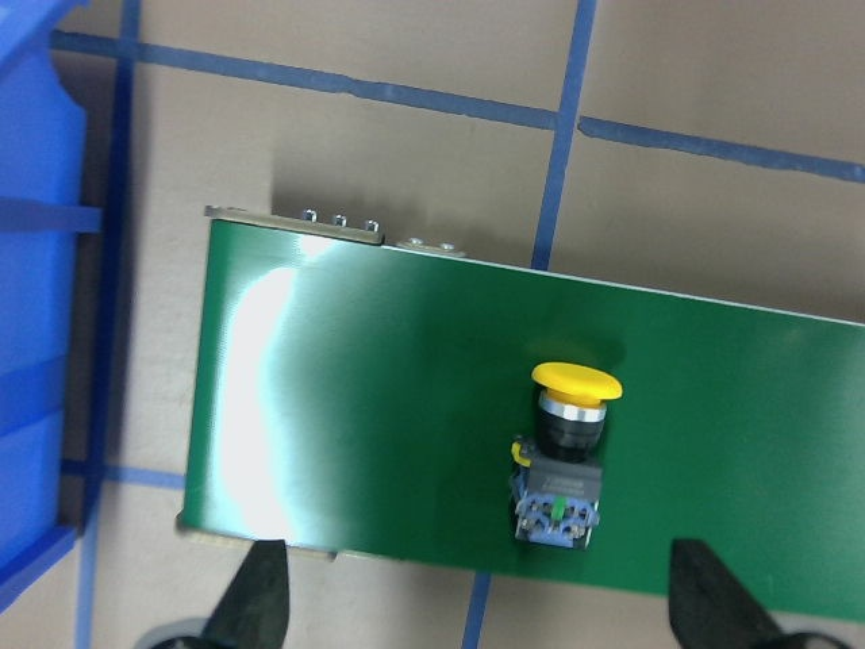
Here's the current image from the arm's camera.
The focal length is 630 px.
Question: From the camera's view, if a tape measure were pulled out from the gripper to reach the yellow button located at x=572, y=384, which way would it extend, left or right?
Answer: Right.

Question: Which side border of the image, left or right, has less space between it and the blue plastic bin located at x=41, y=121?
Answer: Left.

